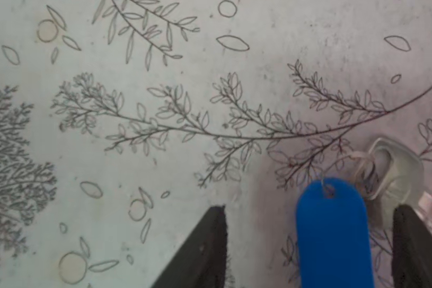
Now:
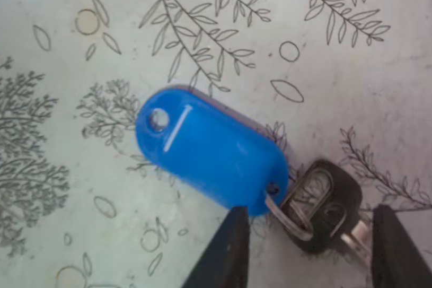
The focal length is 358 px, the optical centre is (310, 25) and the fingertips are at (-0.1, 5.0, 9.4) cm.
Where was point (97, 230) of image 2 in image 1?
[88, 212]
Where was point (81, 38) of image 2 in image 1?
[45, 46]
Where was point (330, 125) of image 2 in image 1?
[277, 63]
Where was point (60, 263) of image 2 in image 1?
[60, 252]
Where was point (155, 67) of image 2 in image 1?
[112, 53]
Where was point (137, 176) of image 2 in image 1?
[115, 154]
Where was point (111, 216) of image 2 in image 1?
[98, 197]
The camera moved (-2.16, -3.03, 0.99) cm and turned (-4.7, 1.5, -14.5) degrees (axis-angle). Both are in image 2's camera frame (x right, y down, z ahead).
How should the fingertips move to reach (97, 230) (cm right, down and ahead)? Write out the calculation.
Same point in image 1: (88, 212)
Lens distortion: small
Without the rotation = (88, 212) rotated by (4.7, -1.5, 14.5) degrees = (46, 119)
Parallax in y = 119 − 230 = -111 px
Pixels from centre = 119 − 25 = 94 px
Depth = (focal length × move down − pixels from centre × move ahead) ÷ parallax = (358 × (-3.03) − 94 × 0.99) ÷ (-111) = (-1084.74 − 93.06) ÷ (-111) = -1177.8 ÷ (-111) = 10.6 cm
Right of the camera ≈ -6.4 cm
Down from the camera ≈ 5.8 cm
From the fingertips = (right, down, depth) − fingertips = (-6.4, 5.8, 10.6) − (-0.1, 5.0, 9.4) = (-6.3, 0.8, 1.2) cm
Between the fingers? no
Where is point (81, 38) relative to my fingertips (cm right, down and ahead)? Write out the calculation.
Same point in image 1: (45, 46)
Lens distortion: small
Without the rotation = (45, 46) rotated by (4.7, -1.5, 14.5) degrees = (36, -53)
Parallax in y = -53 − 38 = -91 px
Pixels from centre = -53 − 25 = -78 px
Depth = (focal length × move down − pixels from centre × move ahead) ÷ parallax = (358 × (-3.03) − (-78) × 0.99) ÷ (-91) = (-1084.74 − (-77.22)) ÷ (-91) = -1007.52 ÷ (-91) = 11.1 cm
Right of the camera = (x − centre x) × depth ÷ focal length = (81 − 310) × 11.1 ÷ 358 = -7.1 cm
Down from the camera = (y − centre y) × depth ÷ focal length = (38 − 25) × 11.1 ÷ 358 = 0.4 cm
From the fingertips = (right, down, depth) − fingertips = (-7.1, 0.4, 11.1) − (-0.1, 5.0, 9.4) = (-7.0, -4.6, 1.7) cm
Between the fingers? no
